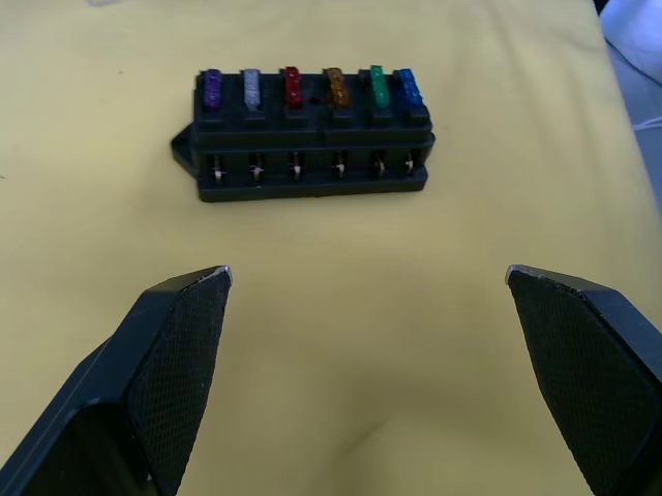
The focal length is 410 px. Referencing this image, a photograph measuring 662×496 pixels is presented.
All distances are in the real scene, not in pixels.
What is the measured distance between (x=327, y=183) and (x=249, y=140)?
3.4 cm

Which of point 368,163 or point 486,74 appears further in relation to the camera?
point 486,74

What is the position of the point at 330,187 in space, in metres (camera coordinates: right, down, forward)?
(0.000, -0.023, 0.162)

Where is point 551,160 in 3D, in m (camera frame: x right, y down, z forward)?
(0.105, -0.040, 0.191)

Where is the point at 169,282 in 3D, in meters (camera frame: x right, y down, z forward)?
(-0.033, 0.008, 0.083)

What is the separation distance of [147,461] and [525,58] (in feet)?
0.871

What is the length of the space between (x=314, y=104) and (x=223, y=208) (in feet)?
0.173

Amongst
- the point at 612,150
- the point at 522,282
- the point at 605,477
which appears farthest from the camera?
the point at 612,150

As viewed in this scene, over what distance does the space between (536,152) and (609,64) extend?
109mm

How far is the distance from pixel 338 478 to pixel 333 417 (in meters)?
0.015

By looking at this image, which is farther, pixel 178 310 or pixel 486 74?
pixel 486 74

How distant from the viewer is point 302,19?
9.06 inches

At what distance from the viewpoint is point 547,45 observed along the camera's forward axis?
244 millimetres

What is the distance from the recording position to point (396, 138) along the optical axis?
0.512 feet

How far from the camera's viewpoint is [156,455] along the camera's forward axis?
0.063 metres

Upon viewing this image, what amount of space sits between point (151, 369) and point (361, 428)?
0.071 metres

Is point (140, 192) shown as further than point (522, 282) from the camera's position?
Yes

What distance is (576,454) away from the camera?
0.074 metres

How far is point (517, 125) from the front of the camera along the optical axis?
20.3 cm

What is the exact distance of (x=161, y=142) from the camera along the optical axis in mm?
175

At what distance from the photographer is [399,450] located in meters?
0.110

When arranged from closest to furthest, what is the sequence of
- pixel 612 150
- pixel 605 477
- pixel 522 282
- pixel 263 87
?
1. pixel 605 477
2. pixel 522 282
3. pixel 263 87
4. pixel 612 150

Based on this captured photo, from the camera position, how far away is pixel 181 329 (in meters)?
0.072
